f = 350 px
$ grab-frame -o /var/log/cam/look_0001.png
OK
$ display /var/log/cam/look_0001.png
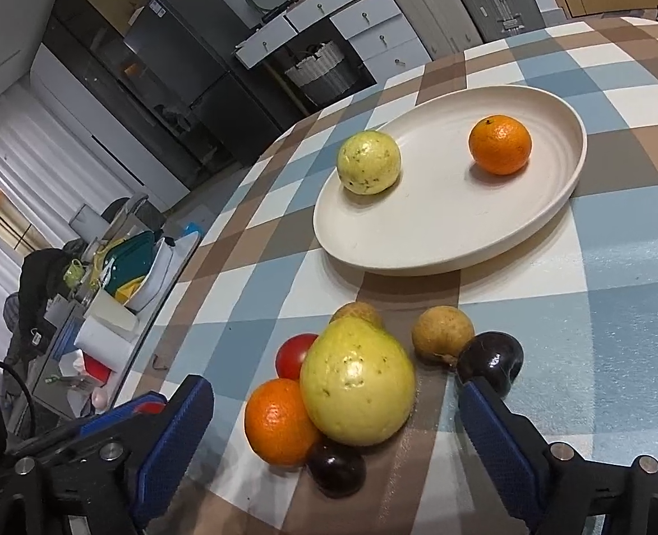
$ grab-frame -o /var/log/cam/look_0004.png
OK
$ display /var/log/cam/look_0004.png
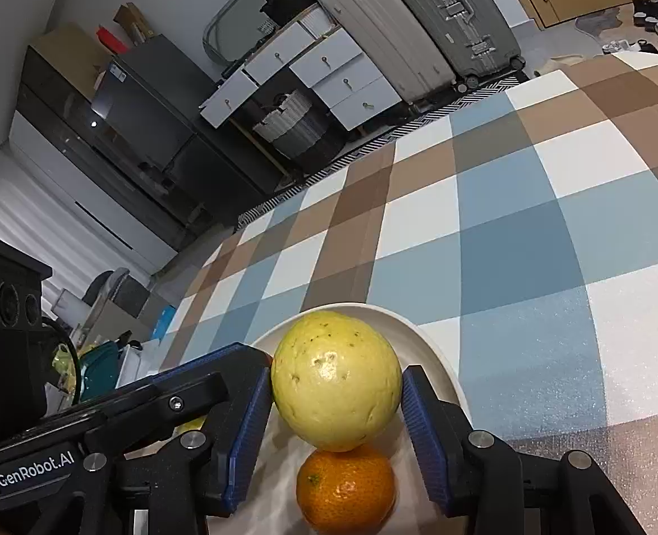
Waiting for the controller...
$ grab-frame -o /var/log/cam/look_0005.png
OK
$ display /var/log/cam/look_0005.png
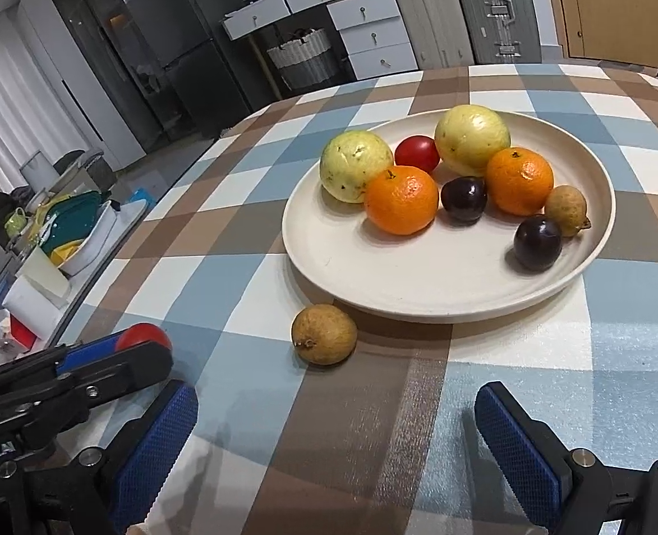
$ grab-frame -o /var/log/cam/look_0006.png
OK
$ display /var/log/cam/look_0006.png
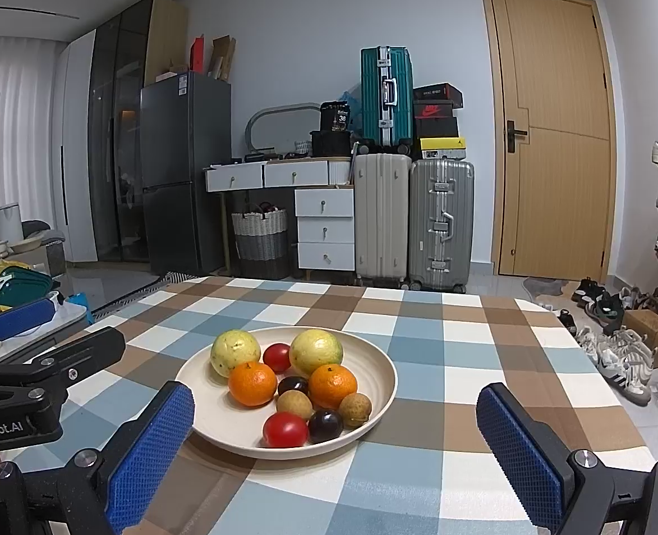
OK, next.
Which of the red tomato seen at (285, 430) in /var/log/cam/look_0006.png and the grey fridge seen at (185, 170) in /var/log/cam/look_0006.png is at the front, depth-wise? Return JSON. {"result": "red tomato"}
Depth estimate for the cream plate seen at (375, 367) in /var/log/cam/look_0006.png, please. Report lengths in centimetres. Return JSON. {"result_cm": 32.2}
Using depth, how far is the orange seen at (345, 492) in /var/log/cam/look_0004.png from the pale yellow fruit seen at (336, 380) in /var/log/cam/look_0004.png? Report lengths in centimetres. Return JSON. {"result_cm": 4.5}
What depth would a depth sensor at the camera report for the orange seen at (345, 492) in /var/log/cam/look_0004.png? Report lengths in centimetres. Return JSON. {"result_cm": 10.5}
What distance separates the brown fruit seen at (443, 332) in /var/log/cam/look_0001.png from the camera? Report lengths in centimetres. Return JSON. {"result_cm": 13.5}
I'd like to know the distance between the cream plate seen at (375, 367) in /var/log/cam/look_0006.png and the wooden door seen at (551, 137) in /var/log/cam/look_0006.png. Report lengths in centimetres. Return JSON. {"result_cm": 234.9}
